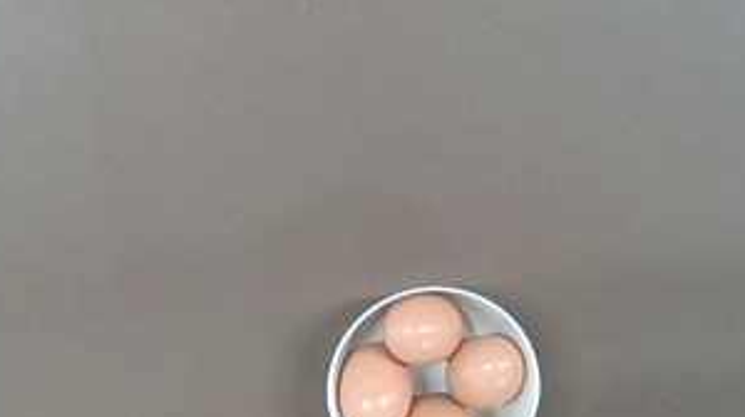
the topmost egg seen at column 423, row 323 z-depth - 52.8cm
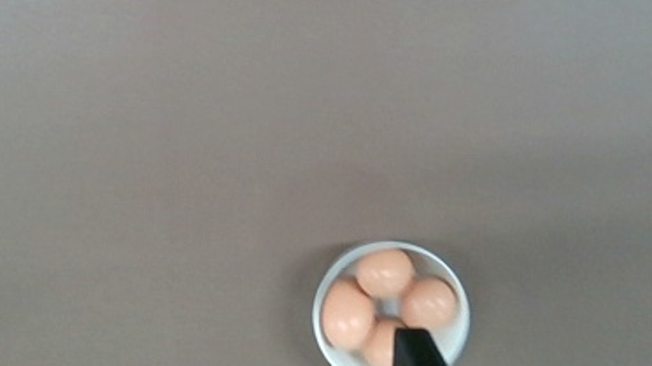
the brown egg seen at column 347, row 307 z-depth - 52.5cm
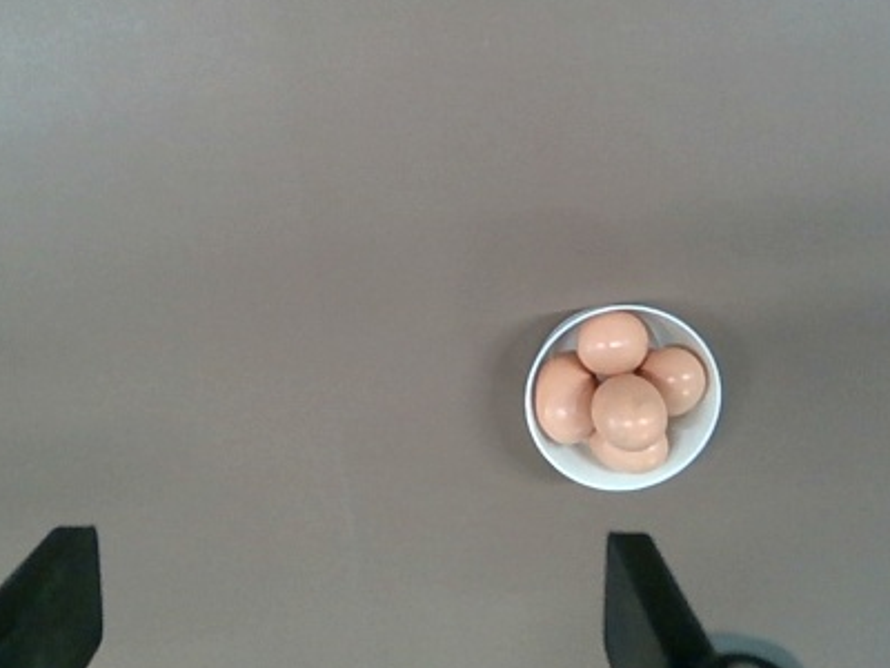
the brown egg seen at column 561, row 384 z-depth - 52.6cm
